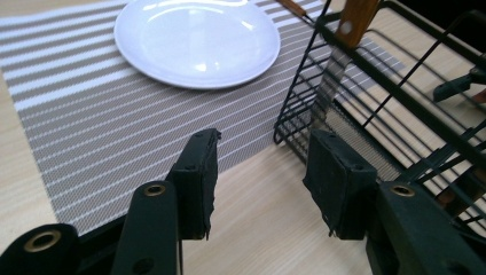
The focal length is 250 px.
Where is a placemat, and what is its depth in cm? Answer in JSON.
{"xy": [110, 123], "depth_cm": 23.7}
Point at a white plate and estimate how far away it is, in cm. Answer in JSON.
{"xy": [201, 44], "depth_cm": 31.3}
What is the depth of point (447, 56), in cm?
38.8
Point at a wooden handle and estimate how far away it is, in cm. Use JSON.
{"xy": [358, 12], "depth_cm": 11.9}
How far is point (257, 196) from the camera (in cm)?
21.9
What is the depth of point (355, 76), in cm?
33.1
